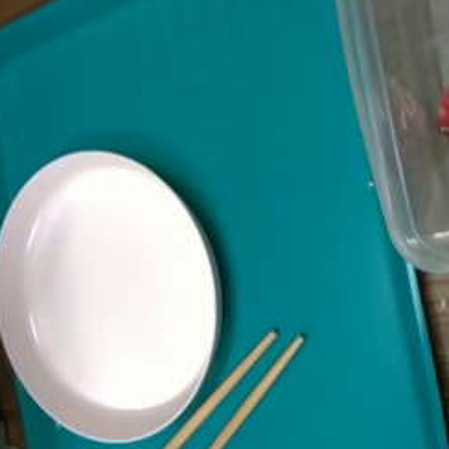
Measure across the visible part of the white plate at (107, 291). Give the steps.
Real size ~ 19.0 cm
Opposite edges: (106, 153), (106, 440)
Size in the image = 440 - 153 = 287 px
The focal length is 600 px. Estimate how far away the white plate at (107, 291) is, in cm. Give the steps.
Distance = focal length * real size / size in the image = 600 * 19.0 / 287 = 39.7 cm
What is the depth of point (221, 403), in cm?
37.4
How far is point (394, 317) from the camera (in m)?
0.324
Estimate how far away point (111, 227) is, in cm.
39.9
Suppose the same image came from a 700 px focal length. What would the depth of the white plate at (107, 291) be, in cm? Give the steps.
Distance = focal length * real size / size in the image = 700 * 19.0 / 287 = 46.3 cm
